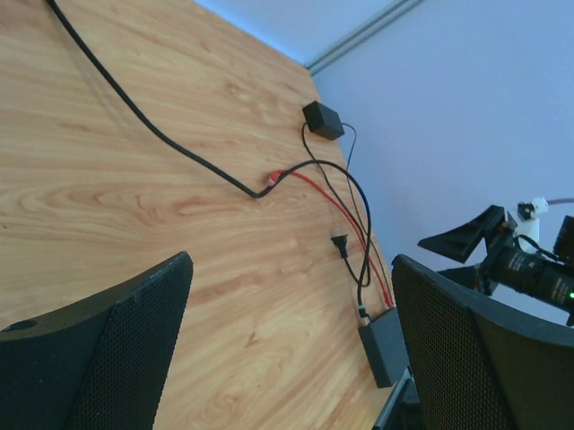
The point at column 63, row 332: less than 10 cm from camera?
Answer: yes
The point at column 491, row 344: less than 12 cm from camera?
Answer: yes
The point at column 275, row 196: less than 30 cm from camera?
Answer: no
The point at column 347, row 83: less than 69 cm from camera?
Answer: no
The point at column 83, row 65: less than 77 cm from camera?
Answer: yes
The point at column 56, row 117: less than 54 cm from camera?
Answer: yes
From the camera, how far is the point at column 539, row 150? I need it in cm.
Answer: roughly 69.1 cm
What is the distance between the point at column 56, row 117 and the point at column 491, row 344, measured point to point? I need it in cm.
Answer: roughly 34.6 cm
